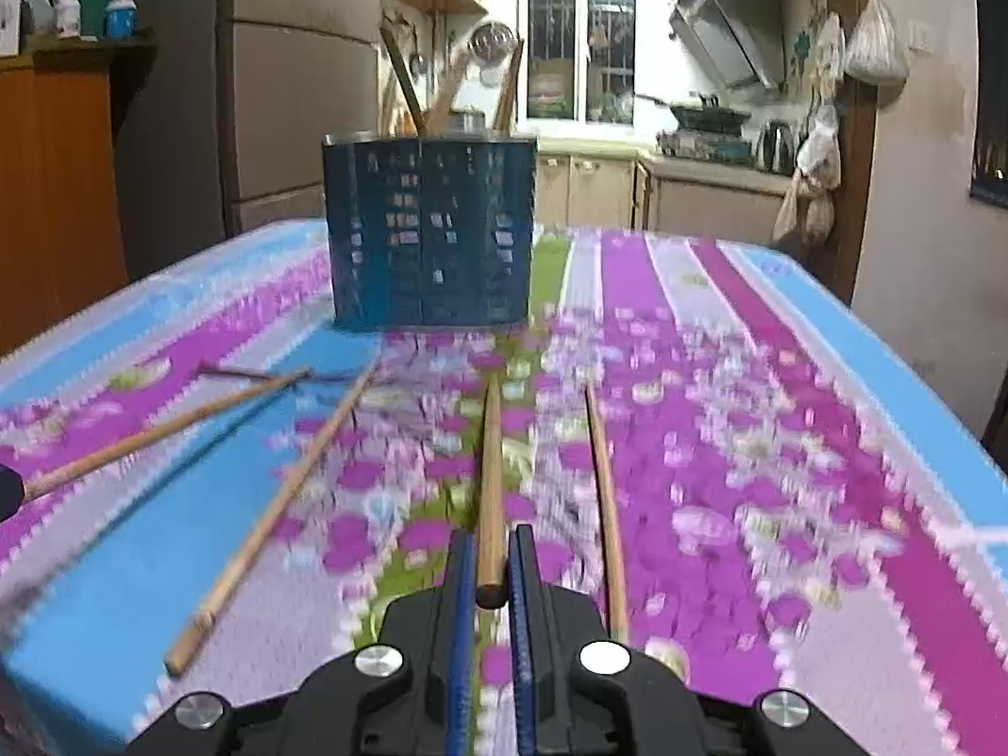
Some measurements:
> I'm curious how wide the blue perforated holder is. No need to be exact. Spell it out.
Fourteen centimetres
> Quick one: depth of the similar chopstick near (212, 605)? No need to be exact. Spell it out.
Eighteen centimetres
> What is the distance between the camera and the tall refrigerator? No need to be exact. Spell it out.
Eighty-eight centimetres
